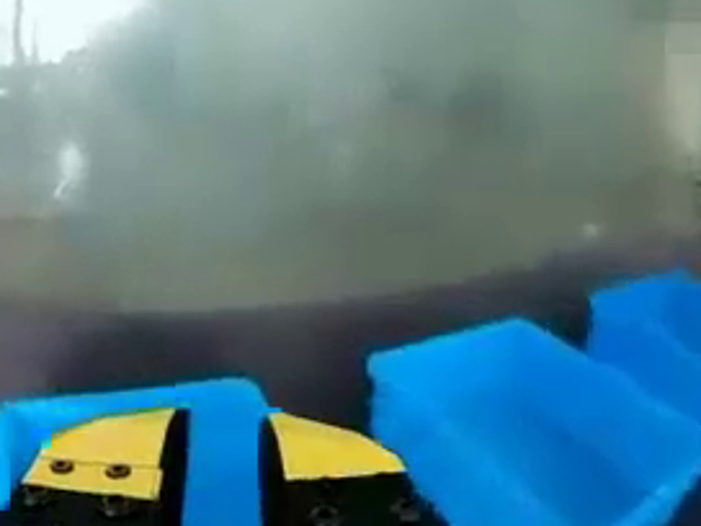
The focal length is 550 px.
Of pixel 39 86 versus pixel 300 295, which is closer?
pixel 39 86

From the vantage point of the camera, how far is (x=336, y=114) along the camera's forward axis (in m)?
0.444

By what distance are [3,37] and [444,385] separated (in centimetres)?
38.5

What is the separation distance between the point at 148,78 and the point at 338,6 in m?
0.164

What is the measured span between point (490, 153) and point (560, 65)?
0.427 feet

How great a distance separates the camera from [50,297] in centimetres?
40.4

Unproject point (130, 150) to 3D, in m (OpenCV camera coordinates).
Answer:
(-0.167, -0.084, 0.387)

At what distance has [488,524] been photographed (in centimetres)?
21.1

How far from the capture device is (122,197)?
398mm

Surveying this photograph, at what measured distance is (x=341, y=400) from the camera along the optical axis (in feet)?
1.143

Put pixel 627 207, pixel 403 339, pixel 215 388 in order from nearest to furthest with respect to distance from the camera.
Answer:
1. pixel 215 388
2. pixel 403 339
3. pixel 627 207

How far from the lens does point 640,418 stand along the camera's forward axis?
25.6 cm

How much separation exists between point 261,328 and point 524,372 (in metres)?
0.208

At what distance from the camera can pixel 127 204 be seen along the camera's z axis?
40.2 centimetres

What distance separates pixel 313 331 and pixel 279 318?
34mm

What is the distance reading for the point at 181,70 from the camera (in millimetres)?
379

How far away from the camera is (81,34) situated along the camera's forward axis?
1.109ft

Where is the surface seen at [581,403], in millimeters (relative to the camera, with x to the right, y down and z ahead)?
(138, 84, 296)

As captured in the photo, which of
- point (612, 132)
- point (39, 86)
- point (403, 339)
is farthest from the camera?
point (612, 132)

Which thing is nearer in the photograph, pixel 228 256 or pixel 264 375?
pixel 264 375

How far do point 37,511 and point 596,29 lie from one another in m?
0.646

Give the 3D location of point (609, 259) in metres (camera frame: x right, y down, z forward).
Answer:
(0.338, 0.006, 0.656)

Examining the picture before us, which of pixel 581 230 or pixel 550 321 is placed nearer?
pixel 550 321
